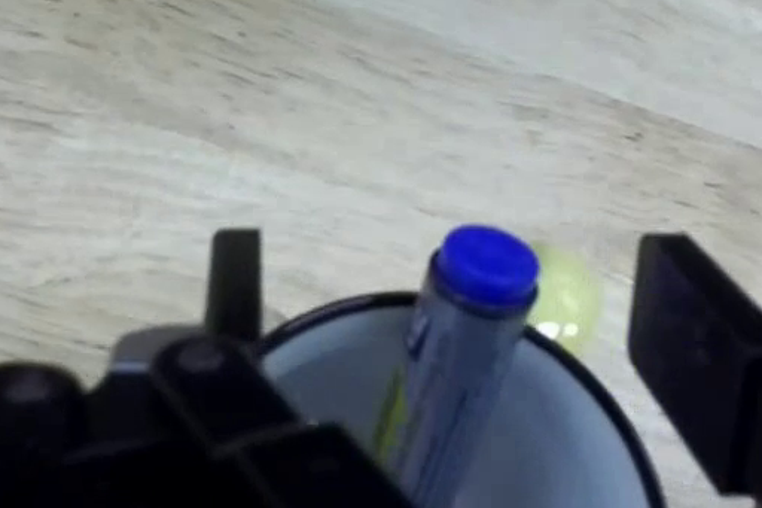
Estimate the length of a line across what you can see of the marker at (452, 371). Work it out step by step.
Actual size ≈ 1.6 cm
Edges: (408, 357), (500, 388)
Size in pixels = sqrt((500 - 408)^2 + (388 - 357)^2) = 97 px
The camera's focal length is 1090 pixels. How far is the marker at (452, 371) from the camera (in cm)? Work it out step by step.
Distance from the camera = focal length * actual size / size in pixels = 1090 * 1.6 / 97 = 18.0 cm
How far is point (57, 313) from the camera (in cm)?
27.1
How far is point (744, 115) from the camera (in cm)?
32.7
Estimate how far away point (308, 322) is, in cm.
21.2
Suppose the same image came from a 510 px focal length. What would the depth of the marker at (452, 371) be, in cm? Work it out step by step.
Distance from the camera = focal length * actual size / size in pixels = 510 * 1.6 / 97 = 8.4 cm
